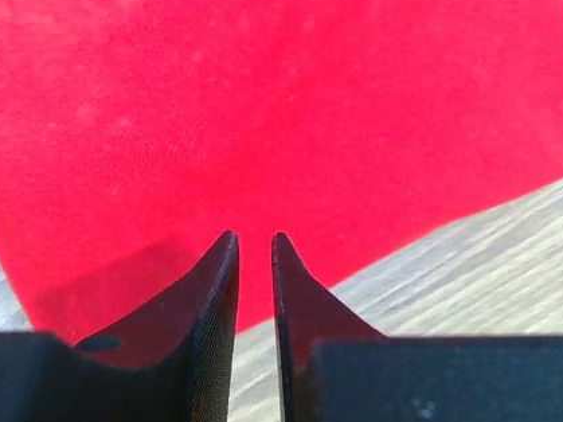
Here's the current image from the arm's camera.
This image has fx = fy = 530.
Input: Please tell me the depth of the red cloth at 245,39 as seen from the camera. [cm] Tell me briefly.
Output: Close to 18.0 centimetres.
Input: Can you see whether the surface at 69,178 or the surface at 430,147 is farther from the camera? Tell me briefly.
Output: the surface at 430,147
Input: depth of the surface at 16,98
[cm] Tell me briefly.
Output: Depth: 16.1 centimetres.
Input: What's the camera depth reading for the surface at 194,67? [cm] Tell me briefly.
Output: 17.6 centimetres, roughly.
